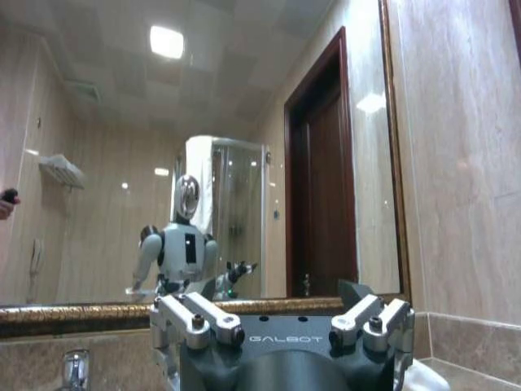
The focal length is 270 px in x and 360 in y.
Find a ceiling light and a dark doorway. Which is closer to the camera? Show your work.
Ceiling light: at (168, 41), depth ≈ 86.0 cm
Dark doorway: at (321, 187), depth ≈ 166.3 cm
Depths: 86.0 < 166.3
Closer to the camera: ceiling light
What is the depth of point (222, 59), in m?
0.914
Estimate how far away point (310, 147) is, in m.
1.832
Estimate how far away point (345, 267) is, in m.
1.360
